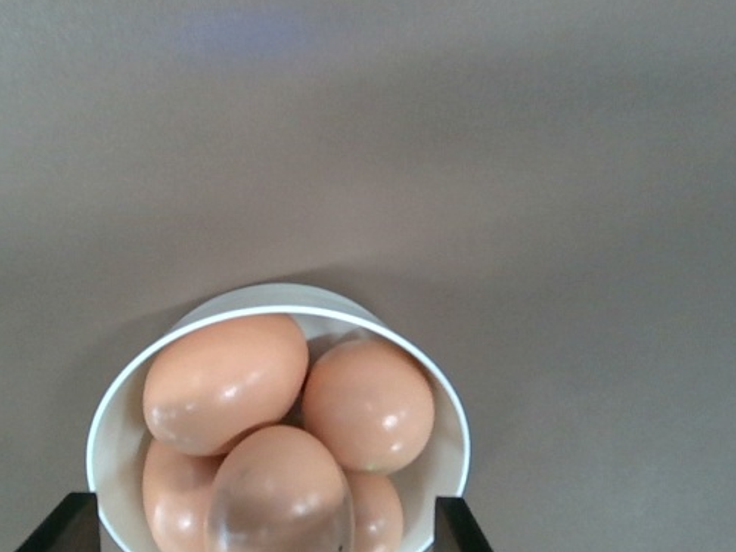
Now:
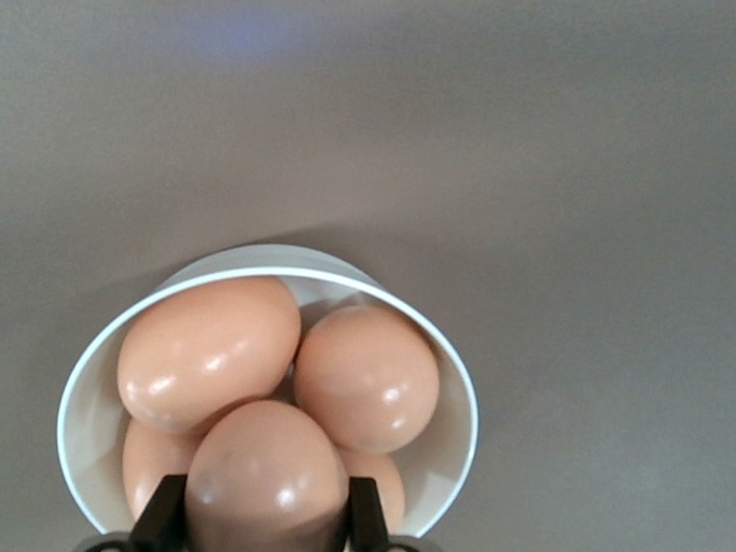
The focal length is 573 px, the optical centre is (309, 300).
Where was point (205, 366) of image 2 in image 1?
[223, 394]
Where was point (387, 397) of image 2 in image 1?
[386, 423]
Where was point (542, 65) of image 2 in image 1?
[525, 126]
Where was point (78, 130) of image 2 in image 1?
[111, 181]
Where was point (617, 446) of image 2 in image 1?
[605, 473]
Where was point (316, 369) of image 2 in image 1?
[322, 398]
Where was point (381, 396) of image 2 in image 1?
[381, 422]
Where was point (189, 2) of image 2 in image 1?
[213, 72]
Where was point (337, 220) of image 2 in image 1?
[341, 262]
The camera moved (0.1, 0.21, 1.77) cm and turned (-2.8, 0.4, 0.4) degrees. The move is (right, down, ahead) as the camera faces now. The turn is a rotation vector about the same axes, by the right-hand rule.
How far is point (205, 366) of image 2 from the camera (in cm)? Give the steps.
Match in image 1: (223, 394)
Lens distortion: small
Corrected for the turn = (223, 394) rotated by (2.8, -0.4, -0.4) degrees = (220, 366)
Shift in x = 220 - 205 = 15 px
Pixels from centre = 220 - 309 = -89 px
Depth = (focal length * move right - pixels from centre * move ahead) / shift = (573 * 0.1 - (-89) * 1.77) / 15 = (57.3 - (-157.53)) / 15 = 214.83 / 15 = 14.3 cm
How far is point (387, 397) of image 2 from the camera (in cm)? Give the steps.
Match in image 1: (386, 423)
Lens distortion: small
Corrected for the turn = (386, 423) rotated by (2.8, -0.4, -0.4) degrees = (382, 393)
Shift in x = 382 - 387 = -5 px, too small to triangulate
Depth by eye ~ 15.5 cm
